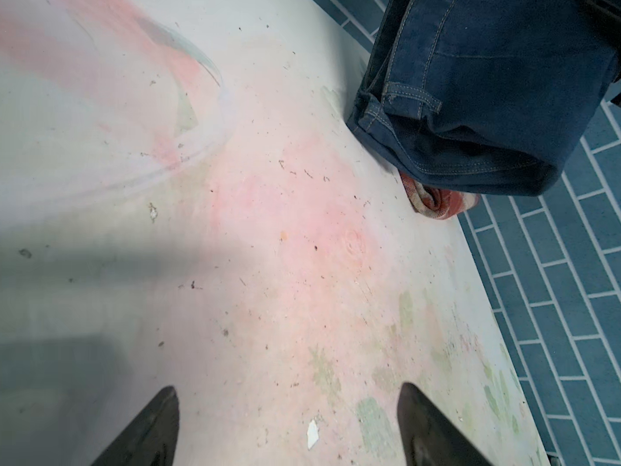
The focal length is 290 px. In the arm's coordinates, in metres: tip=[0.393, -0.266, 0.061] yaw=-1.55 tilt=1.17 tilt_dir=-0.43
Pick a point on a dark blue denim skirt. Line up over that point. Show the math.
Dark blue denim skirt: at (492, 74)
Spot straight below the gripper: (198, 400)
Gap right in the image ~ 0.206 m
Gap up in the image ~ 0.265 m
Image right, in the arm's axes = (cos(yaw), sin(yaw)) = (cos(-1.55), sin(-1.55)) = (0.021, -1.000)
Image up, in the arm's axes = (-sin(yaw), cos(yaw)) = (1.000, 0.021)
Move = gap right * image right + gap up * image up = 0.206 * (0.021, -1.000) + 0.265 * (1.000, 0.021) = (0.269, -0.200) m
New position = tip + move = (0.393, -0.266) + (0.269, -0.200) = (0.662, -0.466) m
Length of the move = sqrt(0.269**2 + (-0.200)**2) = 0.335 m
Lined up to begin with (within 0.02 m)? 0.335 >= 0.02, so no
